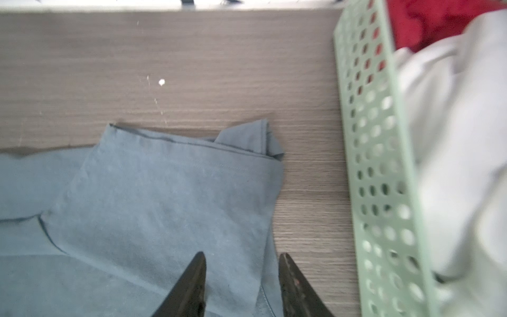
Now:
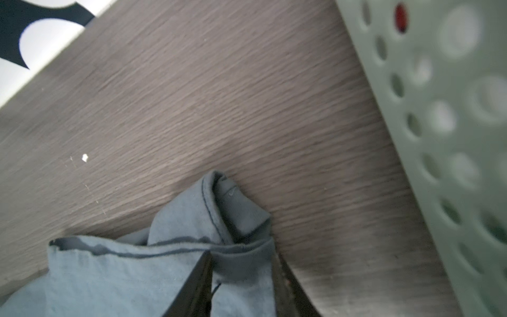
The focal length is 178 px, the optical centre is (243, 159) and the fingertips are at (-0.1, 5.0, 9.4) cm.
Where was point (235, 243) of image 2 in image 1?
[270, 156]
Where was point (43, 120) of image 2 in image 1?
[129, 42]
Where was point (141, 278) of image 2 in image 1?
[203, 160]
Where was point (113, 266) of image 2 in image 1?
[179, 149]
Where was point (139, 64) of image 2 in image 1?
[228, 49]
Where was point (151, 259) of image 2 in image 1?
[216, 150]
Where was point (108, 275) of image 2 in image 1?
[169, 155]
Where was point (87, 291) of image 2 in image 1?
[137, 165]
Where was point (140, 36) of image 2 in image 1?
[234, 36]
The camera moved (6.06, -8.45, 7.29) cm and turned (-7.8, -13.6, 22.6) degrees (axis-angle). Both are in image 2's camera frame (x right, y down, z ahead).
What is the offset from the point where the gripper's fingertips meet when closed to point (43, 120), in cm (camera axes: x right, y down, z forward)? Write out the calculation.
Match in image 1: (129, 42)
Lens distortion: small
Without the rotation = (129, 42) rotated by (7.8, 13.6, -22.6) degrees = (138, 68)
Parallax in x = 138 − 43 = 95 px
Pixels from centre = 138 − 243 = -105 px
Depth = (focal length × move right − pixels from centre × move ahead) ÷ parallax = (178 × 6.06 − (-105) × 7.29) ÷ 95 = (1078.68 − (-765.45)) ÷ 95 = 1844.13 ÷ 95 = 19.4 cm
Right of the camera ≈ -21.8 cm
Down from the camera ≈ -4.1 cm
From the fingertips = (right, down, depth) − fingertips = (-21.8, -4.1, 19.4) − (-0.1, 5.0, 9.4) = (-21.7, -9.1, 10.0) cm
Would closing now pinch that exact spot? no
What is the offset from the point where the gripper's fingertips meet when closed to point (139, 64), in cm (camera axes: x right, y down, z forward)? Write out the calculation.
Match in image 1: (228, 49)
Lens distortion: small
Without the rotation = (228, 49) rotated by (7.8, 13.6, -22.6) degrees = (221, 23)
Parallax in x = 221 − 139 = 82 px
Pixels from centre = 221 − 243 = -22 px
Depth = (focal length × move right − pixels from centre × move ahead) ÷ parallax = (178 × 6.06 − (-22) × 7.29) ÷ 82 = (1078.68 − (-160.38)) ÷ 82 = 1239.06 ÷ 82 = 15.1 cm
Right of the camera ≈ -8.9 cm
Down from the camera ≈ -7.6 cm
From the fingertips = (right, down, depth) − fingertips = (-8.9, -7.6, 15.1) − (-0.1, 5.0, 9.4) = (-8.8, -12.6, 5.7) cm
Would closing now pinch that exact spot? no
